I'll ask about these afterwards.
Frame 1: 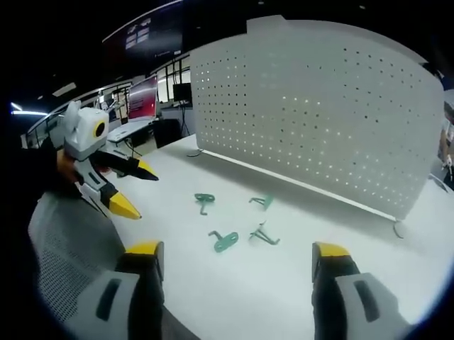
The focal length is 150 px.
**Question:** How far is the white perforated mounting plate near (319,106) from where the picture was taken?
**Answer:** 24.4 cm

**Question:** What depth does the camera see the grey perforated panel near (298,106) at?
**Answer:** 27.3 cm

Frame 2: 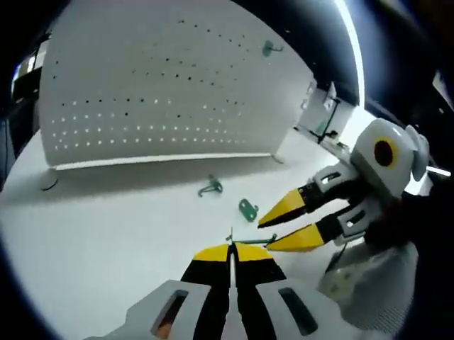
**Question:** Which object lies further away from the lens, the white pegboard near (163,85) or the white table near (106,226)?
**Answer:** the white pegboard

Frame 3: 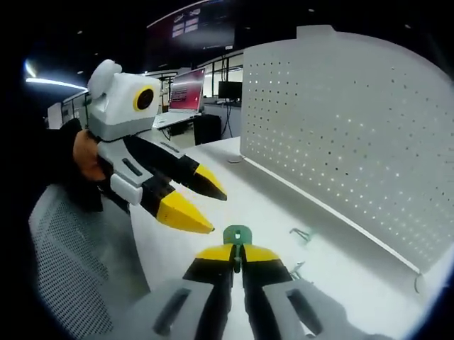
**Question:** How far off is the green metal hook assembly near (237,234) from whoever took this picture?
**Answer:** 12.2 cm

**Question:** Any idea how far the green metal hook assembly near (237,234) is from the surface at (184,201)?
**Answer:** 5.3 cm

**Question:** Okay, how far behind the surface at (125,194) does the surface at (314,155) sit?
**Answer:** 20.2 cm

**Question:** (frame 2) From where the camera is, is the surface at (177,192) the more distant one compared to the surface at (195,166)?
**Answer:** nope

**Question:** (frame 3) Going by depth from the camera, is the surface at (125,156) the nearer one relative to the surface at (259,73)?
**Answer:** yep

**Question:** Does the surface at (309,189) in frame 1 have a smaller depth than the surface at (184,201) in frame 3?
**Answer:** nope

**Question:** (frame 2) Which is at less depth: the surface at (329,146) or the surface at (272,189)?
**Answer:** the surface at (272,189)

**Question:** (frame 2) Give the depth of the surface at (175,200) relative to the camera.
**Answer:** 23.3 cm

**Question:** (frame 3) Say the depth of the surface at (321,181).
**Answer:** 29.7 cm

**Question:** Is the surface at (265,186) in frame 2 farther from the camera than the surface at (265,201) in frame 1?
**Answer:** yep

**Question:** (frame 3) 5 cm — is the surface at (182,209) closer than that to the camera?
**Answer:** nope

